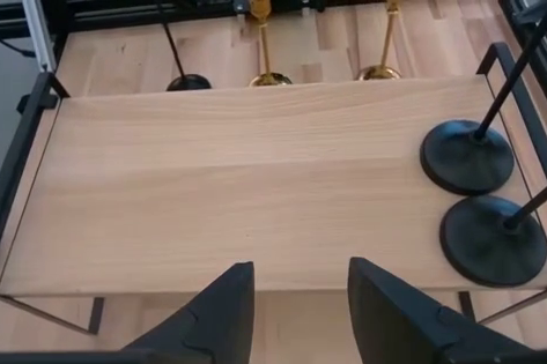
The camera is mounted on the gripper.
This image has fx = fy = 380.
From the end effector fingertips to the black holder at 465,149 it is 23.6 cm.
